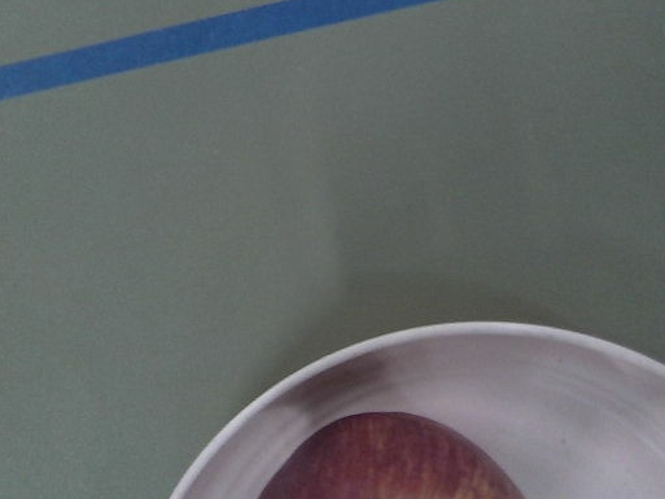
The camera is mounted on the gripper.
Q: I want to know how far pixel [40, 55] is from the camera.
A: 18.6 centimeters
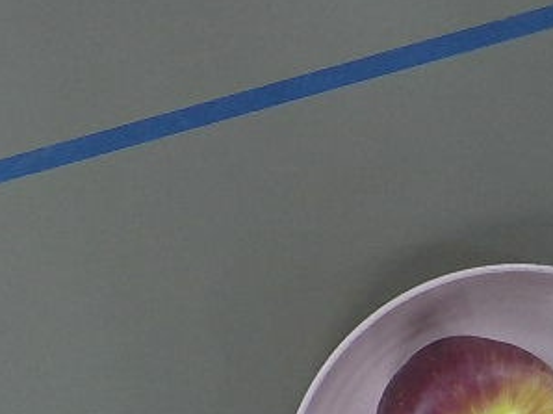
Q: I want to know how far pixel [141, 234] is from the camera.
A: 38.0 centimeters
